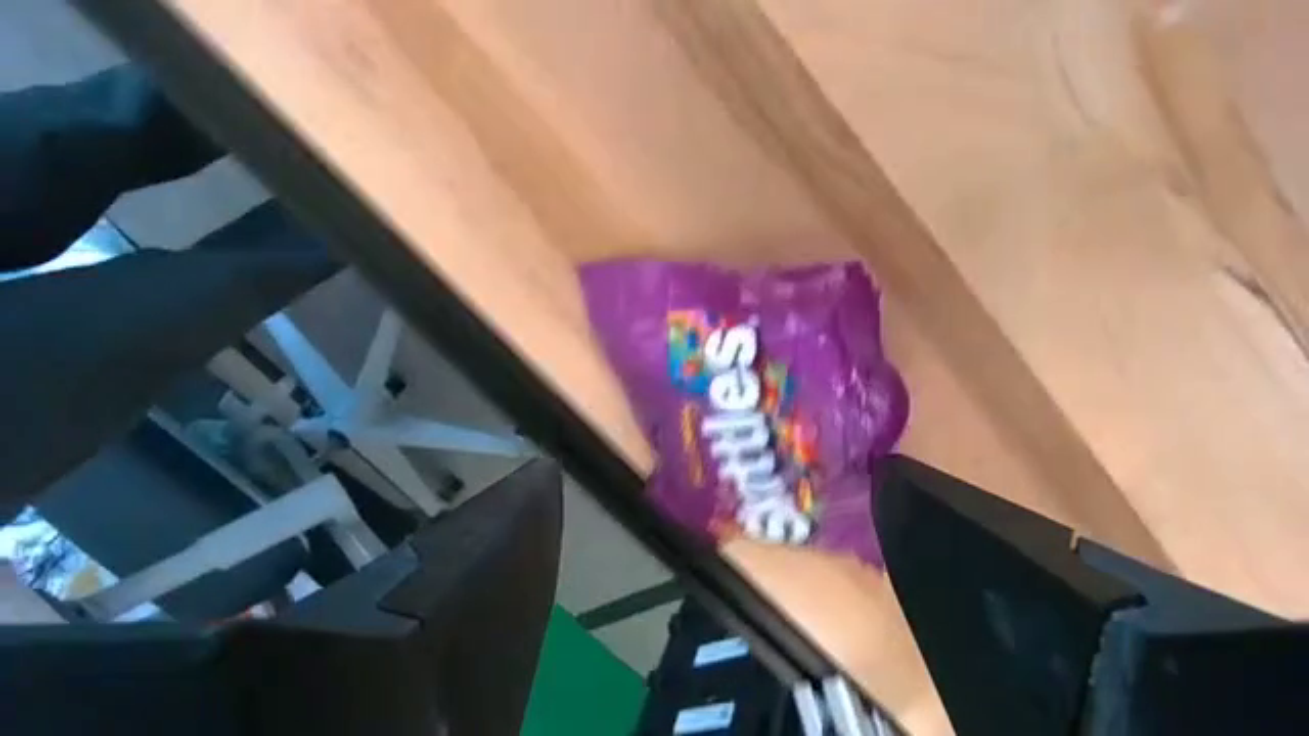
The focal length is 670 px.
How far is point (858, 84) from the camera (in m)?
0.11
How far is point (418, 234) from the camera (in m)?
0.15
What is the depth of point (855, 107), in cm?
10.8
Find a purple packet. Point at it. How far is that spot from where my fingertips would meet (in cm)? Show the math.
Where the fingertips would meet: at (731, 483), depth ≈ 10.9 cm
Purple packet: at (768, 418), depth ≈ 13.7 cm
Ahead = object depth - fingertip depth = 13.7 - 10.9 = 2.8 cm
Right of the fingertips ≈ 1.0 cm
Down from the fingertips ≈ -0.9 cm
Distance = √(ahead² + right² + down²) = √(2.8² + 1.0² + (-0.9)²) = 3.1 cm
